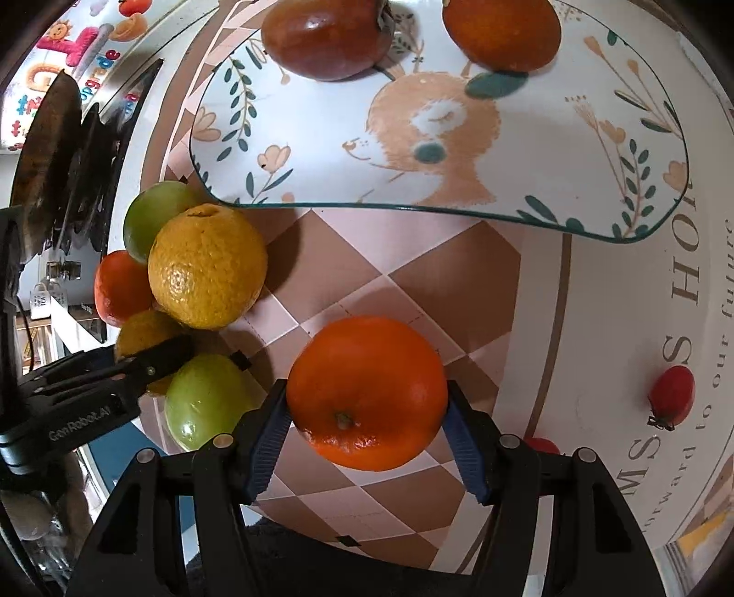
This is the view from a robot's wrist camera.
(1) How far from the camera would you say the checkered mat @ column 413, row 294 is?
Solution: About 12.6 cm
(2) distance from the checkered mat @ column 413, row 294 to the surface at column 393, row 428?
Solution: About 6.1 cm
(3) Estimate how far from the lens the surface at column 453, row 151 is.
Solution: About 10.5 cm
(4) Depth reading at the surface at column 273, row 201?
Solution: About 11.2 cm
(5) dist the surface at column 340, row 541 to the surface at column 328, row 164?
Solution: About 24.0 cm
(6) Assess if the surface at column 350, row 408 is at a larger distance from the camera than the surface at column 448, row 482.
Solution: No
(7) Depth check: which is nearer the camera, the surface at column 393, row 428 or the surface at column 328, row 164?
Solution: The surface at column 393, row 428
